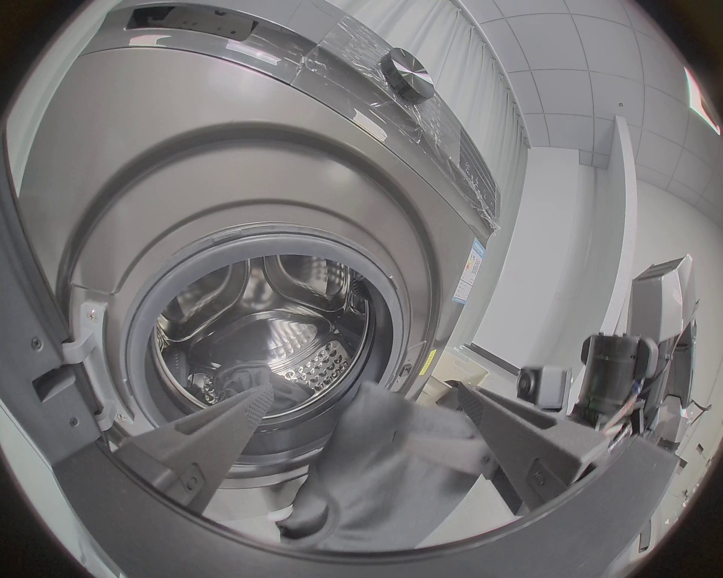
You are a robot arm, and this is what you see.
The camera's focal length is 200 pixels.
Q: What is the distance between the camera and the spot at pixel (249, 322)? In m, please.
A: 0.416 m.
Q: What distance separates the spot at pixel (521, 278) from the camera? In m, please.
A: 1.900 m.
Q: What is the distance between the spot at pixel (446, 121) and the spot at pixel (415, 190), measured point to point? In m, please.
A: 0.104 m.
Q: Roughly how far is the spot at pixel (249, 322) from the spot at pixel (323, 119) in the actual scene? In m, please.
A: 0.433 m.
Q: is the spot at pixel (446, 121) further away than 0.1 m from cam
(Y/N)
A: Y.
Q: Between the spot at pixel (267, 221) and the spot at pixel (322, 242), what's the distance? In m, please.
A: 0.046 m.
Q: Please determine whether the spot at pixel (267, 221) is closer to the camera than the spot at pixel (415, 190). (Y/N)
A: Y.
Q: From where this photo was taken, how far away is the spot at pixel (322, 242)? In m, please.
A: 0.154 m.
